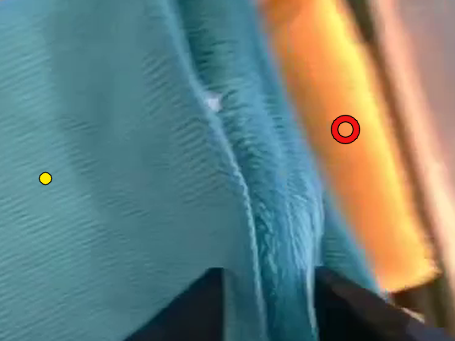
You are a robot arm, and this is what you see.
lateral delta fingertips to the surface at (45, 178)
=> 0.066 m left.
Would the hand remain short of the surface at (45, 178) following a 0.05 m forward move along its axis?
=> No.
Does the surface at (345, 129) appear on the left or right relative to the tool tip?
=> Right.
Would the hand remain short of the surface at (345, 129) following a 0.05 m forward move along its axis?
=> No.
